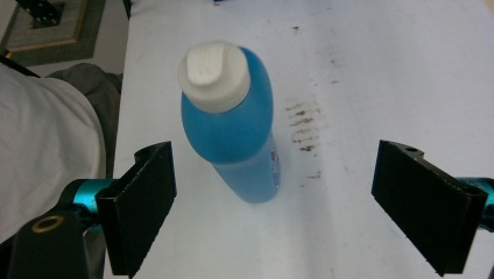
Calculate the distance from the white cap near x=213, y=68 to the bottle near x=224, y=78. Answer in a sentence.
A straight line from the white cap near x=213, y=68 to the bottle near x=224, y=78 would be 6 mm long.
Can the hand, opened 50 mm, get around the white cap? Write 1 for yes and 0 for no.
1
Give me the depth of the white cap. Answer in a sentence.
The camera sees the white cap at a depth of 104 mm.
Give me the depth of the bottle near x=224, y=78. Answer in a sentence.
Looking through the camera, the bottle near x=224, y=78 is about 105 mm away.
